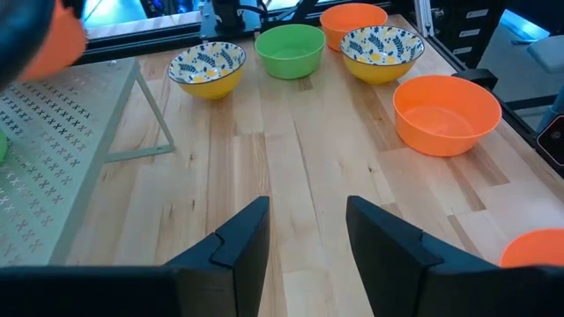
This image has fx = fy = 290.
[request] The patterned bowl at (382, 49) is the target. How far do I shift sideways and vertically to align? Reply in plain English.
[reply] The offset is 151 millimeters right and 69 millimeters up.
[request] How much reach is still needed along the approach axis to get level with the patterned bowl at (382, 49)? Reply in plain English.
[reply] 405 millimeters more.
[request] Where's the orange bowl at (447, 109) relative to the claw, left or right? Reply in plain English.
[reply] Right, that's it.
[request] Along the gripper's pointing direction, how far is the fingertip plane from the orange bowl at (447, 109)? Reply in plain English.
[reply] About 294 millimeters.
